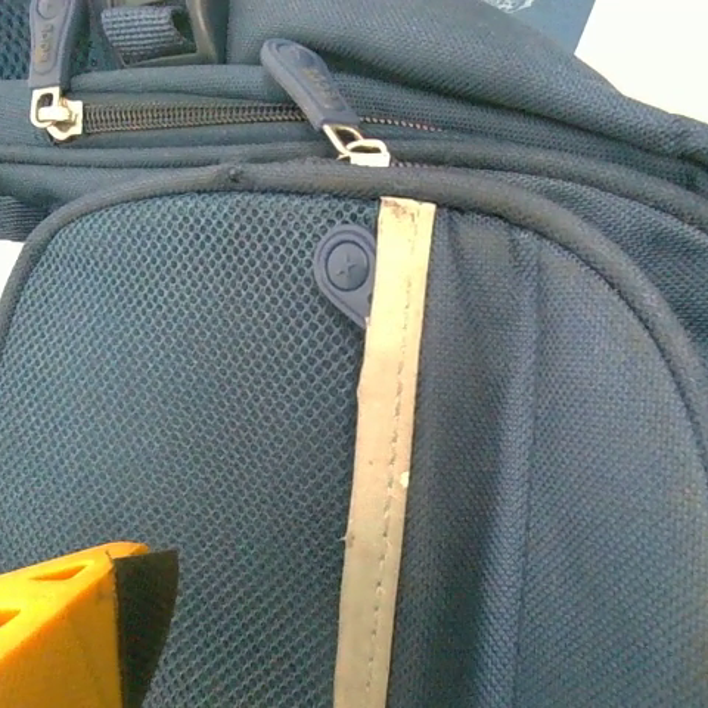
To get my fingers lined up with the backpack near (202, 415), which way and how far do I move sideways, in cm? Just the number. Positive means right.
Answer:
-4.0
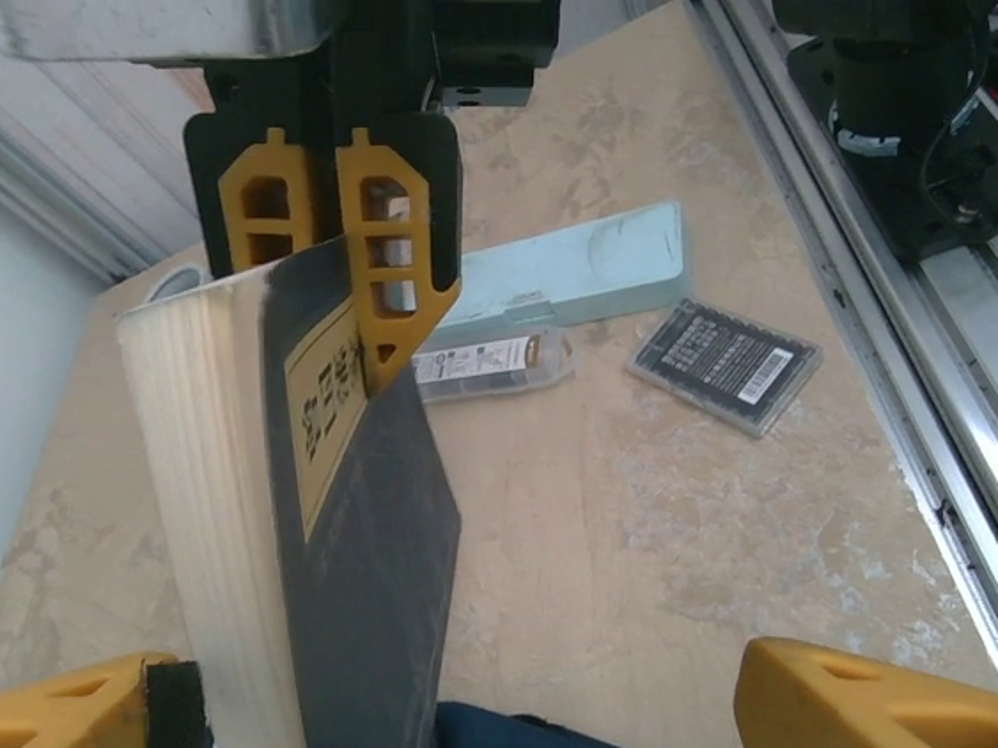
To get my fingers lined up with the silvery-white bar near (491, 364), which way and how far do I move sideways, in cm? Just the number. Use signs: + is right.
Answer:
+1.9
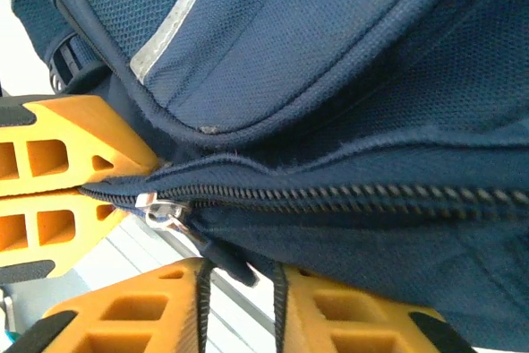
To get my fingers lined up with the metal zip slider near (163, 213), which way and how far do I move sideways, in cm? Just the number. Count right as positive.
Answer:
-2.3
